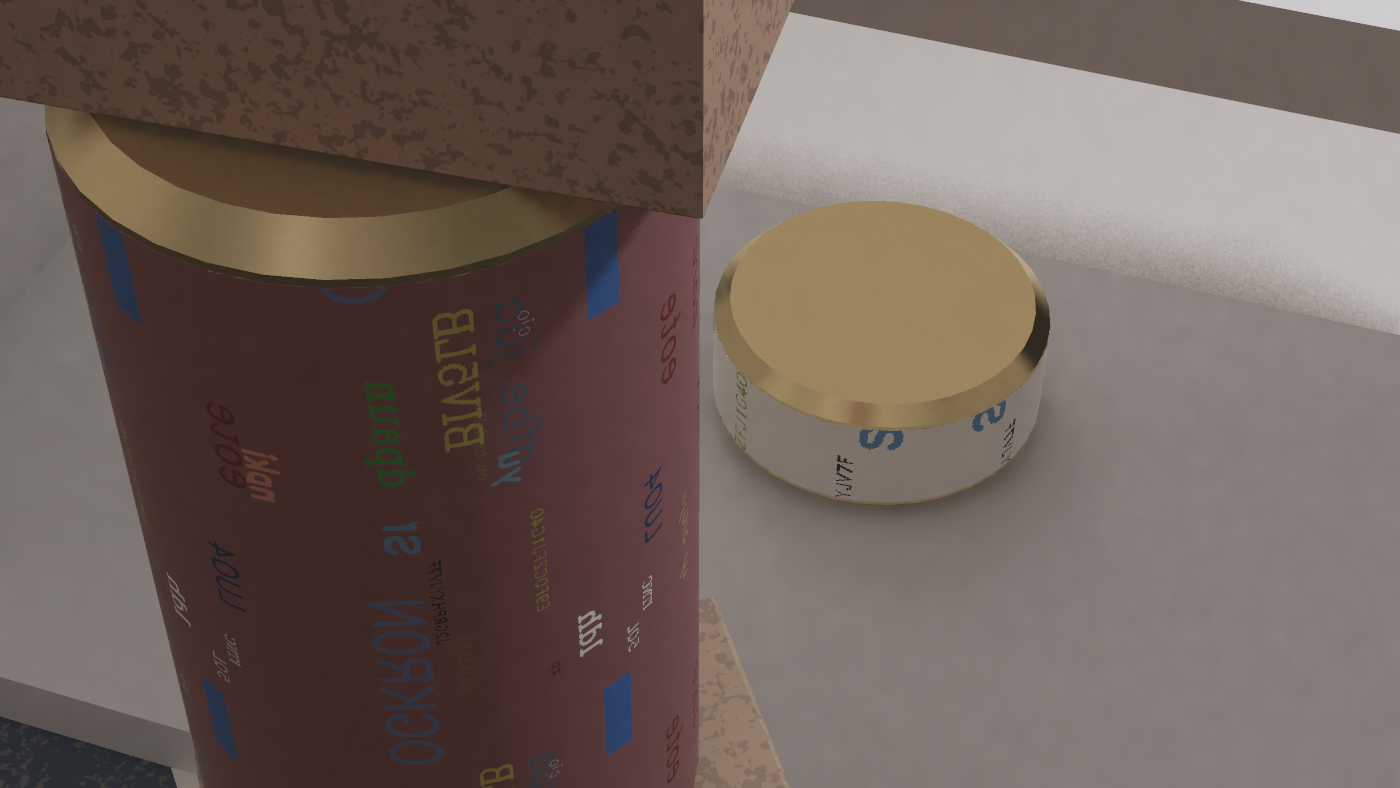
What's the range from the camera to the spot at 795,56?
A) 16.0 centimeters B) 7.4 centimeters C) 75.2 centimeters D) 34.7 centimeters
C
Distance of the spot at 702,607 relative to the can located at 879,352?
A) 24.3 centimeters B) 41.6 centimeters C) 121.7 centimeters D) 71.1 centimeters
A
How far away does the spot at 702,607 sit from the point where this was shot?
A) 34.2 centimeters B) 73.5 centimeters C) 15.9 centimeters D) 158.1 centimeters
A
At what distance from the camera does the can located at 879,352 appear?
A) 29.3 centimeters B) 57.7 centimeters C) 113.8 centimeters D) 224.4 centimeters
B
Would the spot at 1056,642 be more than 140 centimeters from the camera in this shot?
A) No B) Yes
A
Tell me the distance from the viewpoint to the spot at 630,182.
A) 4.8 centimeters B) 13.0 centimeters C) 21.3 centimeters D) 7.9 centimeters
C
